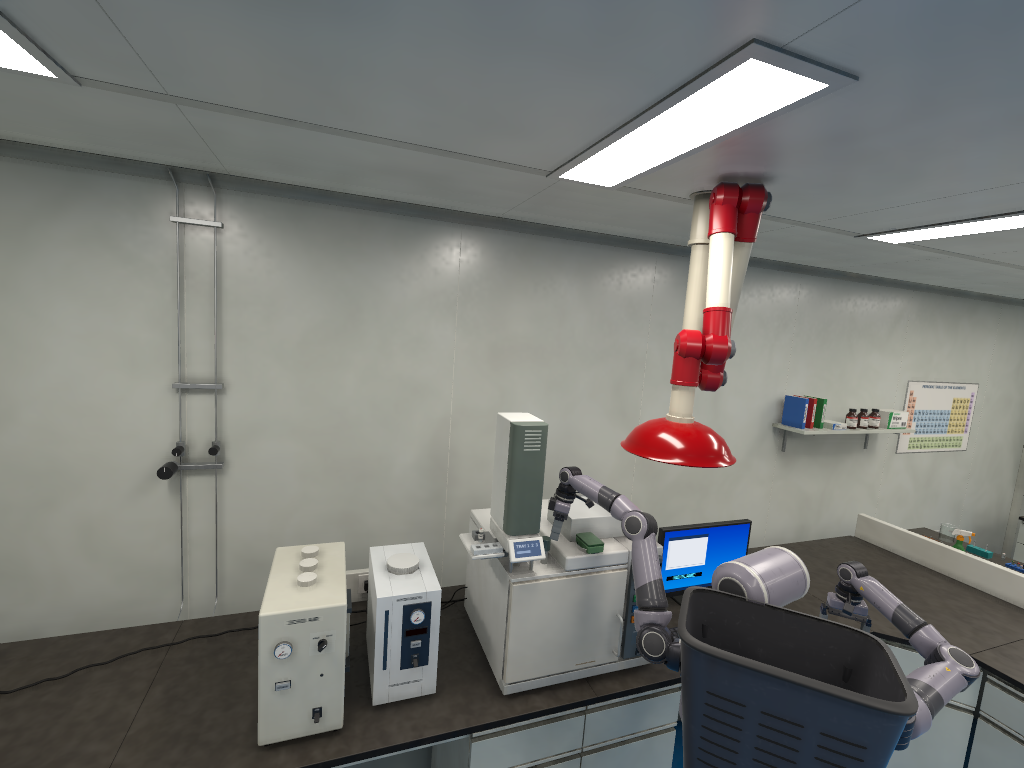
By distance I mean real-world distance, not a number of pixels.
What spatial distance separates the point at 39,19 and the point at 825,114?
1.643m

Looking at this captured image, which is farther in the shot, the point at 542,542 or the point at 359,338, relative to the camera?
the point at 359,338

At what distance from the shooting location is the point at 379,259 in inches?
86.66

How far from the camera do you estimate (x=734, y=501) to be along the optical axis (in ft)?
10.457

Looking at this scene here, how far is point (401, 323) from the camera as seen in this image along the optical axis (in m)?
2.275

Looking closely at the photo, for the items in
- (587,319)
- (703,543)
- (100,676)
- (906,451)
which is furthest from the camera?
(906,451)

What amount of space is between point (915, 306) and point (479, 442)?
3481 millimetres

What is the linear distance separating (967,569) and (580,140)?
312.5 cm

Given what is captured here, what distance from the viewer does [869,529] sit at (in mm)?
3065

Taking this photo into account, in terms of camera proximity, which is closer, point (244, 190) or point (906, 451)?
point (244, 190)

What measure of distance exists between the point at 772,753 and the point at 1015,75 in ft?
4.358

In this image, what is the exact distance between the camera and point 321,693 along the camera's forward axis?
1.357 metres

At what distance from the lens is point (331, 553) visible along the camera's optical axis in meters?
1.619

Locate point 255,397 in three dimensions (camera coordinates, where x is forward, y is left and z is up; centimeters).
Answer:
(210.2, 113.9, -6.0)

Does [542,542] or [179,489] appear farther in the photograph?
[179,489]

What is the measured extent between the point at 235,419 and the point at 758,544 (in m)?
3.341

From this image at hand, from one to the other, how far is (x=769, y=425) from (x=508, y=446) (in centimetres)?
243.1

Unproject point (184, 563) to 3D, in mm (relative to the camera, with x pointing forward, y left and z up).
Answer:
(2096, 1450, -795)

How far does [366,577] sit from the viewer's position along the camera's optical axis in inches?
79.76

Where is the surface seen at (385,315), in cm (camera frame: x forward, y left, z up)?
(224.5, 60.0, 32.5)

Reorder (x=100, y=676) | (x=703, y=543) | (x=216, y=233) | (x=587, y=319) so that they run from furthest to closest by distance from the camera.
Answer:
(x=587, y=319), (x=703, y=543), (x=216, y=233), (x=100, y=676)

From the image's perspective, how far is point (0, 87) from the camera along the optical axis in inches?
49.09

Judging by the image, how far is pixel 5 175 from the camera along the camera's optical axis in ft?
5.646
